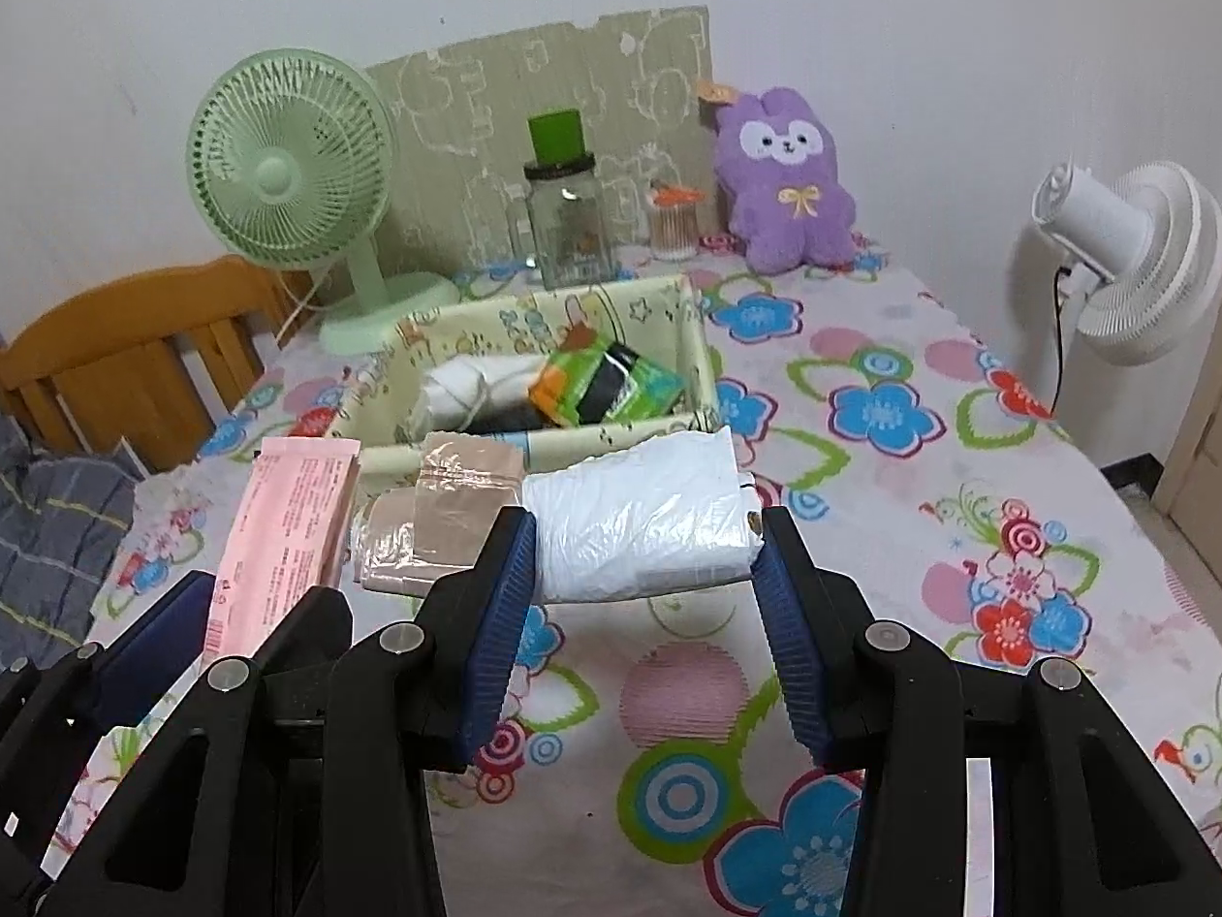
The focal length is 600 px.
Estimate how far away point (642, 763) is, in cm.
20.8
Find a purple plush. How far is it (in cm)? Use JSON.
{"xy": [773, 161], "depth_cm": 57.4}
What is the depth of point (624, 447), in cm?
24.6
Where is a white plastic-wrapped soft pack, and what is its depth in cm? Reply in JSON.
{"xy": [649, 520], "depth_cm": 11.2}
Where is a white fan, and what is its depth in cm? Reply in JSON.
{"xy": [1144, 239], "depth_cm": 53.3}
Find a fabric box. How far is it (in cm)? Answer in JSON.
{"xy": [655, 314], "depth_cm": 37.8}
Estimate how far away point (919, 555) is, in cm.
27.7
